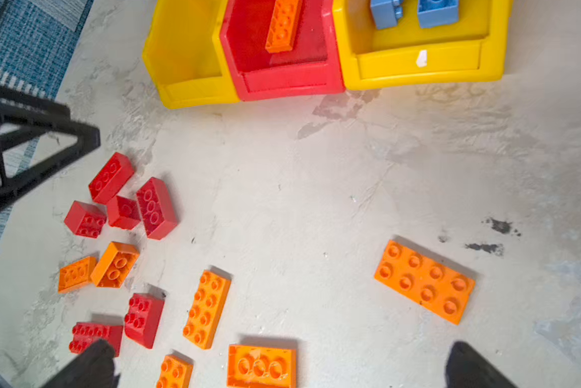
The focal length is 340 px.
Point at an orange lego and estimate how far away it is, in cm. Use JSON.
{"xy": [428, 283], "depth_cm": 24.8}
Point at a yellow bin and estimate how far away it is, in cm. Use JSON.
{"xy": [385, 57], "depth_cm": 27.8}
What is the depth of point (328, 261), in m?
0.300
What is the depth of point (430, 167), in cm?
28.0
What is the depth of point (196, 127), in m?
0.437
